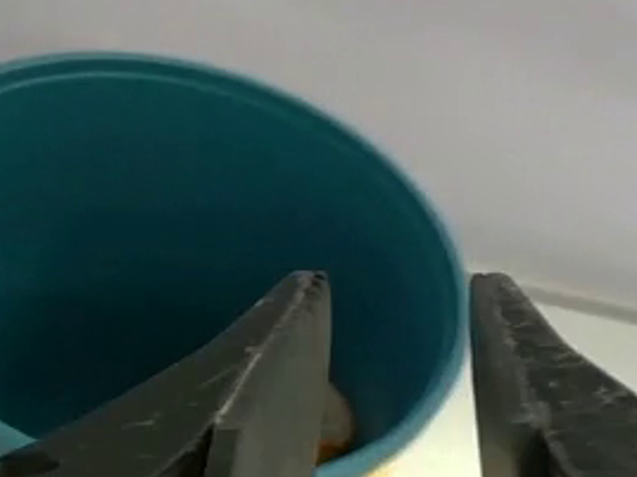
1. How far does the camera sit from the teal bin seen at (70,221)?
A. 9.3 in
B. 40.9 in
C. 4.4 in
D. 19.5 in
D.
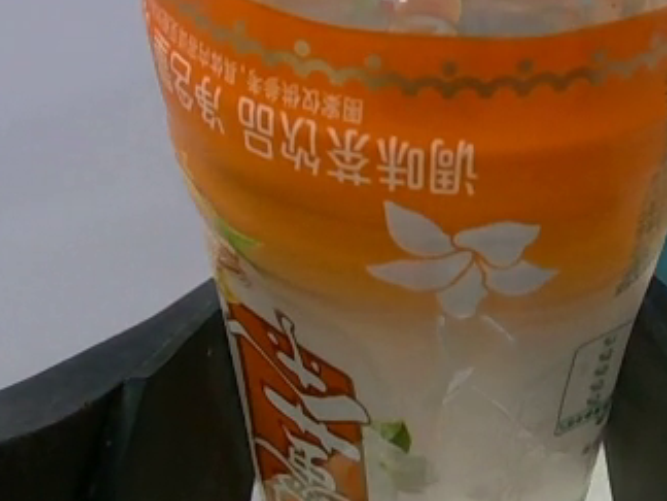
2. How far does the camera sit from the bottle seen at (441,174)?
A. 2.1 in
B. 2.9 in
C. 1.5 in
B.
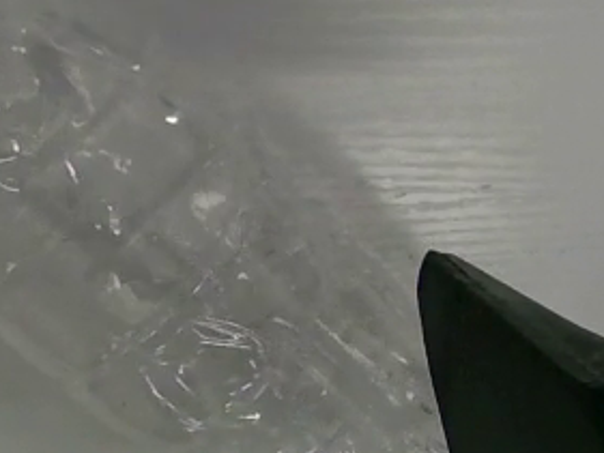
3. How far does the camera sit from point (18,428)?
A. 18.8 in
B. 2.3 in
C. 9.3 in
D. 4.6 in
C.
